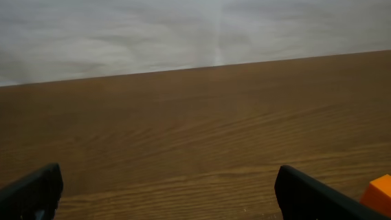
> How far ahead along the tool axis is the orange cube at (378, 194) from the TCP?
Estimated 3.5in.
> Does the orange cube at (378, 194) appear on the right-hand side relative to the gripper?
Yes.
